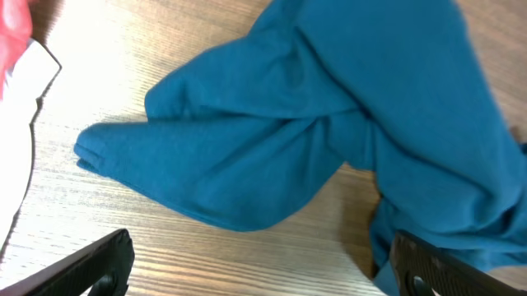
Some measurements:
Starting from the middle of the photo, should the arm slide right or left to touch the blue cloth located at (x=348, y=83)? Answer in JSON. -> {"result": "right"}
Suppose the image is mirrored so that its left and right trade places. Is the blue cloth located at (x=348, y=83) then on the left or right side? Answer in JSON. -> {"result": "left"}
